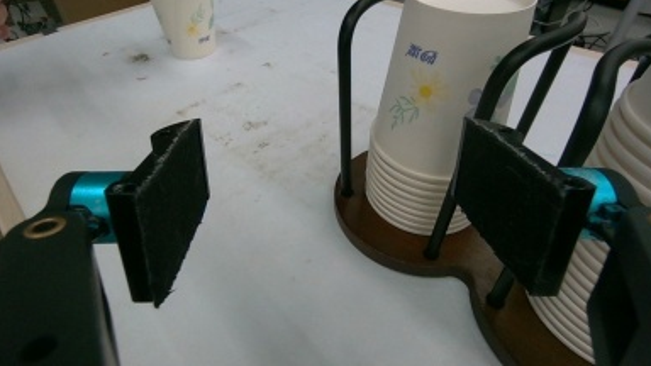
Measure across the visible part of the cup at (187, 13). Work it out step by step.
Physical span ≈ 6.1 cm
Endpoints: (156, 15), (211, 13)
Span in the image = sqrt((211 - 156)^2 + (15 - 13)^2) = 55 px
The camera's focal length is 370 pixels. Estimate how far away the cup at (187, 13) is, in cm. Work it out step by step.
Distance from the camera = focal length * physical span / span in the image = 370 * 6.1 / 55 = 41.0 cm
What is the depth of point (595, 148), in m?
0.14
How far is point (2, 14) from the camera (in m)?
0.33
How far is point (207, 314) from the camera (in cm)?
19.4
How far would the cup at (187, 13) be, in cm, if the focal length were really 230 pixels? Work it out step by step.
Distance from the camera = focal length * physical span / span in the image = 230 * 6.1 / 55 = 25.5 cm
